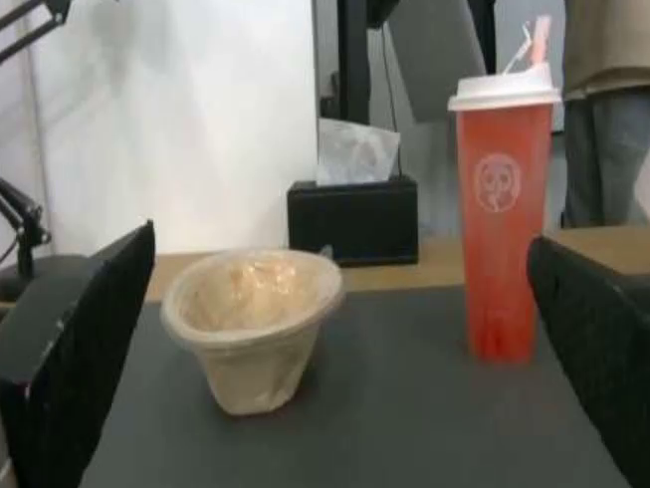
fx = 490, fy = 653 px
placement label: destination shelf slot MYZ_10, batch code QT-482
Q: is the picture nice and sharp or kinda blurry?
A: it's a bit soft and blurry overall.
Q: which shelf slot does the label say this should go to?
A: it should go to shelf slot MYZ_10.
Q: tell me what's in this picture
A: a robot gripper's dark fingers frame a desk with a beige cup, a tall drink with a lid and straw, and a tissue box behind them.
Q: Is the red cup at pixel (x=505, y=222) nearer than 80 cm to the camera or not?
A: Yep.
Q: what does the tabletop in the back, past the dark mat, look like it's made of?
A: light wood, or a wood-look surface
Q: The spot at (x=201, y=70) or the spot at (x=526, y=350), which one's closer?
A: The spot at (x=526, y=350).
